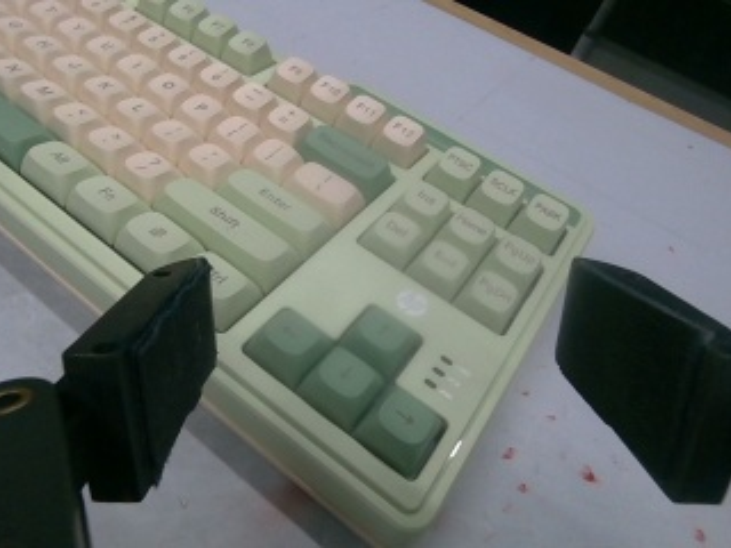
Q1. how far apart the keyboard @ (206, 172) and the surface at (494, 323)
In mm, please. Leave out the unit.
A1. 110

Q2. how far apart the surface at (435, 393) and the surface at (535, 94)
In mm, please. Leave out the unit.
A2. 281

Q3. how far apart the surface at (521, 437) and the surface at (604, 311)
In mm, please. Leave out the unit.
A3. 95

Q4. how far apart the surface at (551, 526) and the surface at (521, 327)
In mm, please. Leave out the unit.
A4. 60

